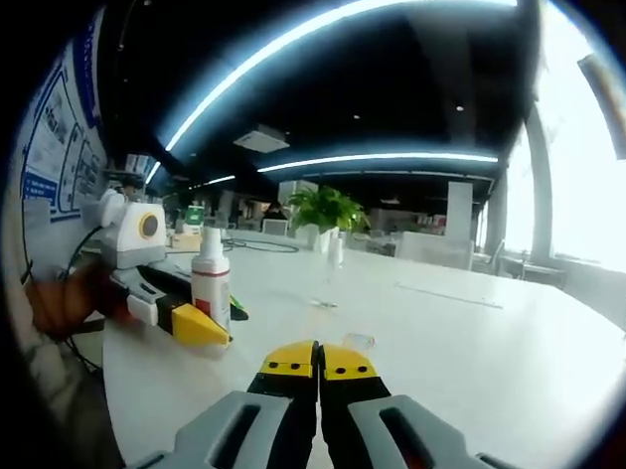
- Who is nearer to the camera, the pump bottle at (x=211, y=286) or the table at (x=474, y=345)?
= pump bottle
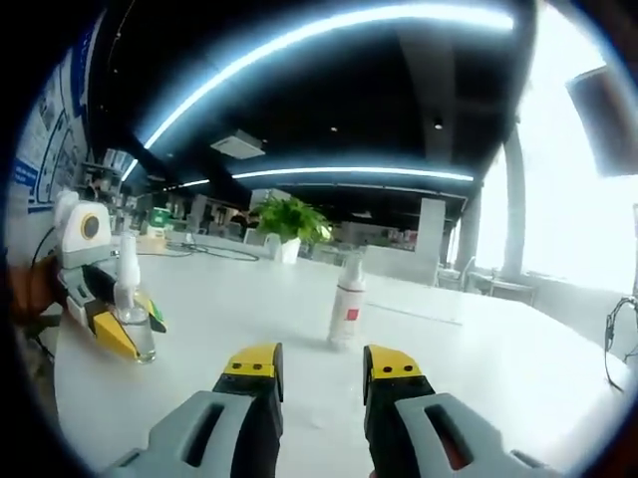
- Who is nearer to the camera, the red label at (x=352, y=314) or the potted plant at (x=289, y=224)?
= red label
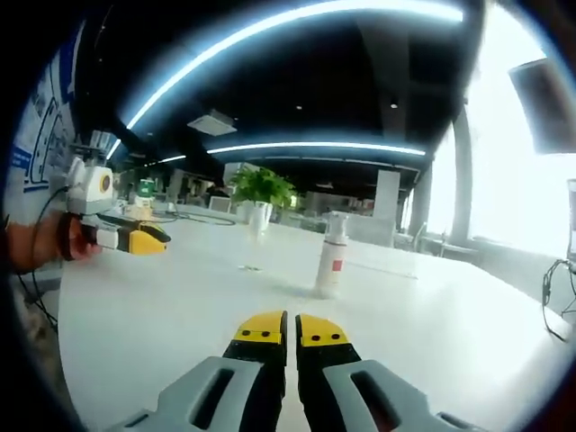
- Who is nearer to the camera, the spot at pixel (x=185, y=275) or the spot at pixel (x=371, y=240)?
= spot at pixel (x=185, y=275)
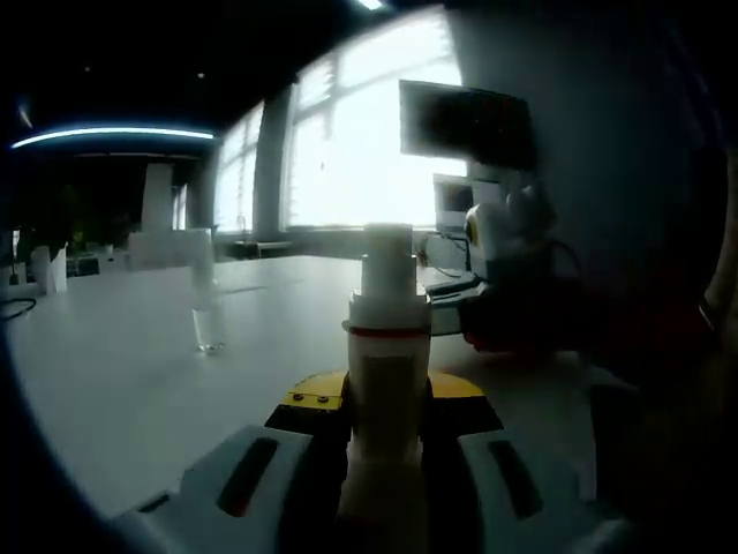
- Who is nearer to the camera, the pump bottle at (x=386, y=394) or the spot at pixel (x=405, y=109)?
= pump bottle at (x=386, y=394)
